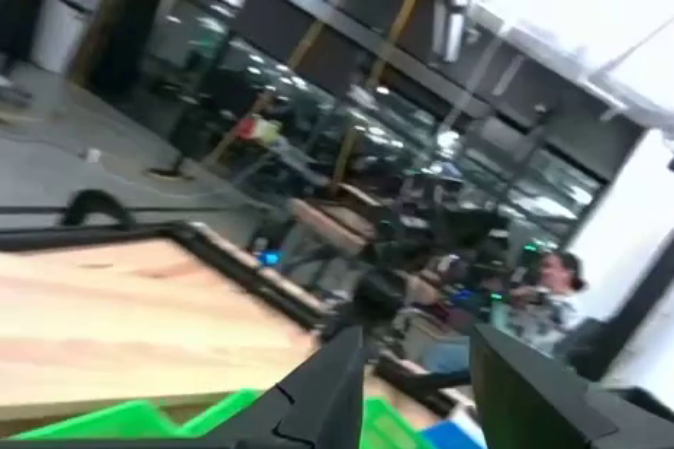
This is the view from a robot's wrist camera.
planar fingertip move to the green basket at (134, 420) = left 17.8 cm / down 15.8 cm
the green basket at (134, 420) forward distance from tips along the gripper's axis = 17.3 cm
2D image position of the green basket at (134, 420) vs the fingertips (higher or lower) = lower
